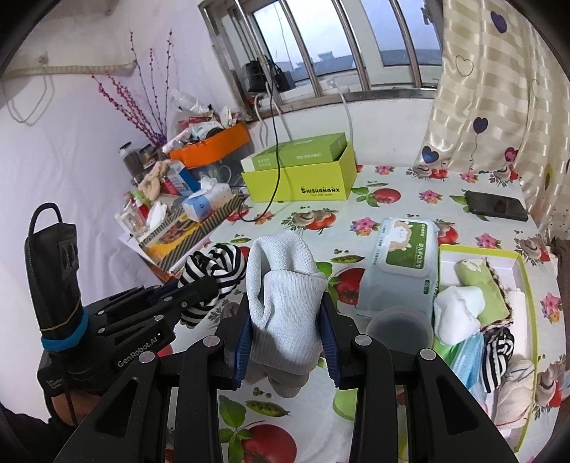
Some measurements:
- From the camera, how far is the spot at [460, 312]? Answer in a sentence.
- The distance from the camera to the spot at [460, 312] is 15.7 cm.
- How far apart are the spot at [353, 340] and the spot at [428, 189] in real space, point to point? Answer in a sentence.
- Measured point to point, the spot at [353, 340] and the spot at [428, 189] are 48.3 cm apart.
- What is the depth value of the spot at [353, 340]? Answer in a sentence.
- The camera sees the spot at [353, 340] at a depth of 7.7 cm.
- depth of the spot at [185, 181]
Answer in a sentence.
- The z-distance from the camera to the spot at [185, 181] is 70.6 cm.
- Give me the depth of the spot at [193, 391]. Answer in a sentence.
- The spot at [193, 391] has a depth from the camera of 5.2 cm.
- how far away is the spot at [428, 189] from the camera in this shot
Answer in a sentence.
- The estimated depth of the spot at [428, 189] from the camera is 41.6 cm.
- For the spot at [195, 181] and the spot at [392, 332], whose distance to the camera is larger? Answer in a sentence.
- Depth comparison of the spot at [195, 181] and the spot at [392, 332]: the farther is the spot at [195, 181].
